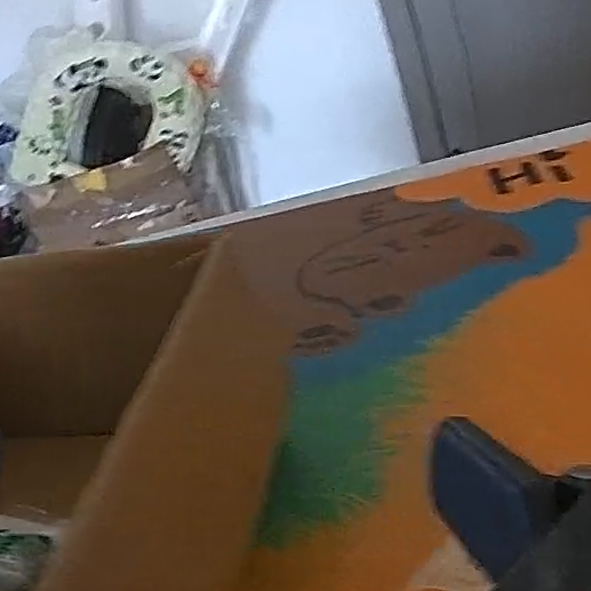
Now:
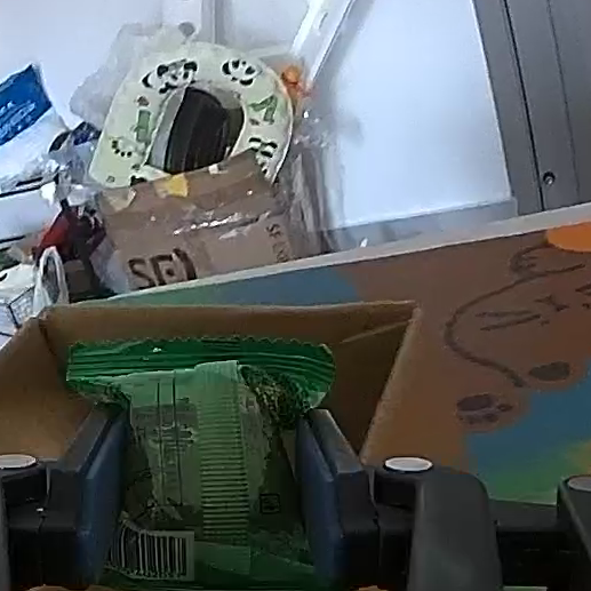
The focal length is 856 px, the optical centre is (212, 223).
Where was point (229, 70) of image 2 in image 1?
[137, 66]
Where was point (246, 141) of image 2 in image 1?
[157, 133]
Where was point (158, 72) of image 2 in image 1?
[69, 72]
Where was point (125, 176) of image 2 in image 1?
[43, 174]
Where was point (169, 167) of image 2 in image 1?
[87, 163]
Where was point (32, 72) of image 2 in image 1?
out of view
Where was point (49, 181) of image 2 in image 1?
out of view
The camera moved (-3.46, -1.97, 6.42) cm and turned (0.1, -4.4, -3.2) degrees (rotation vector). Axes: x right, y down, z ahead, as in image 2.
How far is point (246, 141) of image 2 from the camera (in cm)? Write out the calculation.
Same point in image 1: (157, 133)
Lens distortion: small
With the camera's turn undone = (157, 133) rotated by (-0.1, 4.4, 3.2) degrees = (228, 134)
Parallax in x = 228 - 246 = -18 px
Pixels from centre = 228 - 212 = 16 px
Depth = (focal length * move right - pixels from centre * move ahead) / parallax = (856 * (-3.46) - 16 * 6.42) / (-18) = (-2961.76 - 102.72) / (-18) = -3064.48 / (-18) = 170.2 cm
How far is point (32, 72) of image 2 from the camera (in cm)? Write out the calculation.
Same point in image 1: out of view, so can't triangulate
Depth by eye ≈ 204.7 cm
